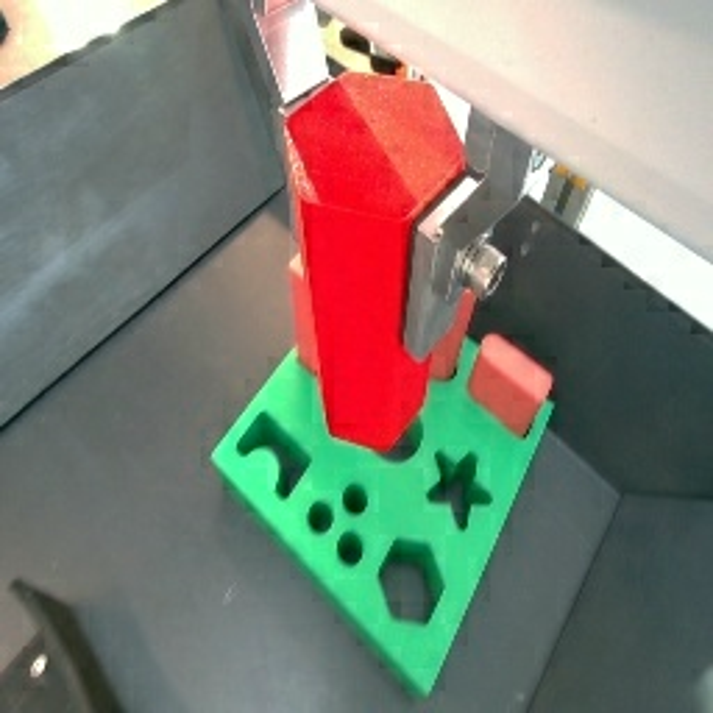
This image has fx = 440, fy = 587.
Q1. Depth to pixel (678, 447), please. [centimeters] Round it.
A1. around 38 centimeters

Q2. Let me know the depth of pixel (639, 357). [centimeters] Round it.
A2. around 37 centimeters

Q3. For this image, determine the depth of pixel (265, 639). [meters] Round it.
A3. around 0.37 meters

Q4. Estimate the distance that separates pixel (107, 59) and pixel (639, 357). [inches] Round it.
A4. around 24 inches

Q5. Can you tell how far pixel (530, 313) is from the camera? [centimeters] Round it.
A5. around 43 centimeters

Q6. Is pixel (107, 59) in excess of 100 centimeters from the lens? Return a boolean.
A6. false

